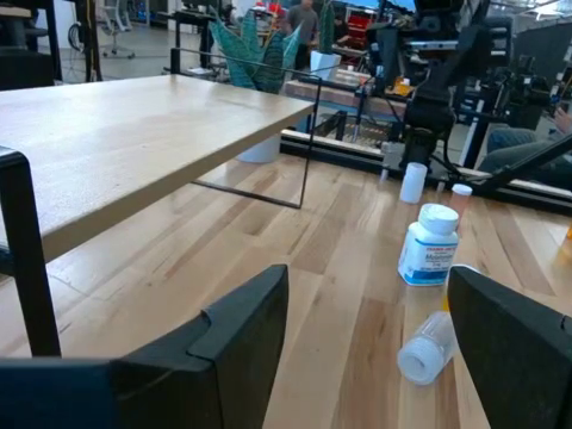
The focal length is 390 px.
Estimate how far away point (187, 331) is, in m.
0.067
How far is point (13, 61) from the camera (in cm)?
274.0
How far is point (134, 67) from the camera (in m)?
4.195
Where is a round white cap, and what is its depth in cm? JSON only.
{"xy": [418, 356], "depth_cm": 29.0}
